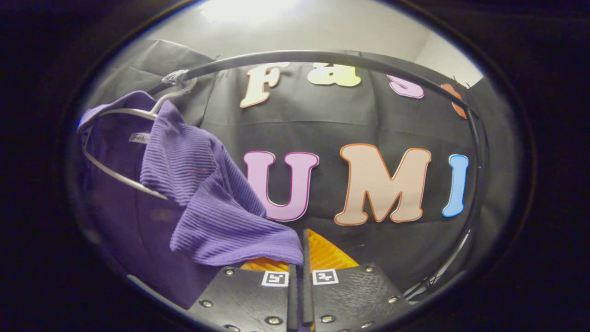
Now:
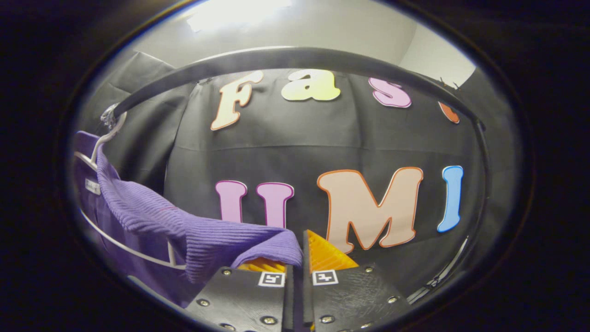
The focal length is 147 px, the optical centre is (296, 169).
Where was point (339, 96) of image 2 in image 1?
[360, 83]
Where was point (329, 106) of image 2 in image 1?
[351, 91]
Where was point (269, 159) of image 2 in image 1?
[297, 132]
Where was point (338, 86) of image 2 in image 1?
[358, 75]
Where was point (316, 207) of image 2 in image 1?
[338, 175]
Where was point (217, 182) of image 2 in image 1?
[246, 153]
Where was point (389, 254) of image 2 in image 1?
[398, 230]
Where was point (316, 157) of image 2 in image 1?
[339, 132]
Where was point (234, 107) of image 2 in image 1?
[263, 88]
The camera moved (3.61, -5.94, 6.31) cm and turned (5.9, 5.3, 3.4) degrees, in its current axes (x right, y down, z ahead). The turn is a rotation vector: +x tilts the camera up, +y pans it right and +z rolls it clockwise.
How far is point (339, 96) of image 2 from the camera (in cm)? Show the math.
Same point in image 1: (360, 83)
Lens distortion: too large to triangulate
Estimated depth ~ 50.4 cm
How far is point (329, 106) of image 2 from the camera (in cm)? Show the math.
Same point in image 1: (351, 91)
Lens distortion: too large to triangulate
Estimated depth ~ 49.7 cm
